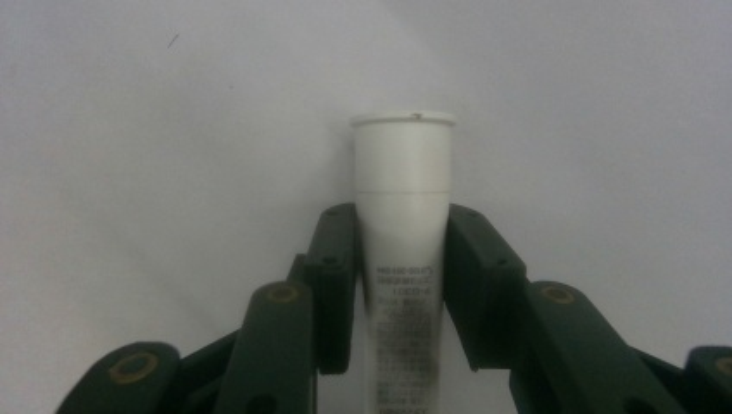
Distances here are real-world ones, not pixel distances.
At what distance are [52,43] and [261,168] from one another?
0.07 meters

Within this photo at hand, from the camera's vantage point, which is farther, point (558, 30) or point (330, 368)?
point (558, 30)

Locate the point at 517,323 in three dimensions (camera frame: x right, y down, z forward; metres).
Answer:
(0.028, 0.021, 0.068)

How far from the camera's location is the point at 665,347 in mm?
115

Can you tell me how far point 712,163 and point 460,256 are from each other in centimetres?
9.5

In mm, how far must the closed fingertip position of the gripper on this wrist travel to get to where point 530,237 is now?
41

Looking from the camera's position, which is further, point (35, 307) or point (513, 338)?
point (35, 307)

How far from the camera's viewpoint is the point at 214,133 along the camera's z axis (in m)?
0.11

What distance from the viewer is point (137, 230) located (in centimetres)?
11.1

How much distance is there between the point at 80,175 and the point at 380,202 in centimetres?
9.0

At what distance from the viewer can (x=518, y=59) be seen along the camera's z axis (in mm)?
110

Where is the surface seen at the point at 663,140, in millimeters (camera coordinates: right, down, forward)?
(89, -20, 112)

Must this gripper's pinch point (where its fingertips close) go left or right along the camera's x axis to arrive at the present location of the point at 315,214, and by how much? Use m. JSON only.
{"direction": "left", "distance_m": 0.024}

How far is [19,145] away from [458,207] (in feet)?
0.41

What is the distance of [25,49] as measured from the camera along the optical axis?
10.7 cm

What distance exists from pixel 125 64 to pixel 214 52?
0.03 metres

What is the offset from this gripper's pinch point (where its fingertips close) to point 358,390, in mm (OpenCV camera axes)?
(-11, 49, 1)

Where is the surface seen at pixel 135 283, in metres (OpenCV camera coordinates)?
(-0.069, 0.023, 0.112)

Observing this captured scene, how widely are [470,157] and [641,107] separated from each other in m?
0.05

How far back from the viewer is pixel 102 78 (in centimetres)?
10.8

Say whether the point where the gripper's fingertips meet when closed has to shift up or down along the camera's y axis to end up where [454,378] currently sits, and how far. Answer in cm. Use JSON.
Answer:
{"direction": "down", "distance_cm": 4.6}

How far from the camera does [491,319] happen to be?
69 mm

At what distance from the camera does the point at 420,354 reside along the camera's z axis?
0.08m

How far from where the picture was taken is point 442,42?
0.11 meters
